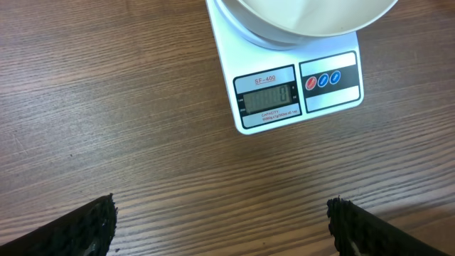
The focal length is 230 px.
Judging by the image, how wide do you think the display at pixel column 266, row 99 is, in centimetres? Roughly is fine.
2 cm
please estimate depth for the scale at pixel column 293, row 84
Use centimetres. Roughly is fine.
25 cm
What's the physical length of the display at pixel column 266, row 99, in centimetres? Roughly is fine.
5 cm
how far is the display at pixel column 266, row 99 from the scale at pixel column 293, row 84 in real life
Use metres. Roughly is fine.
0.03 m
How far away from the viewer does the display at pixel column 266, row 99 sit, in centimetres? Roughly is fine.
24 cm
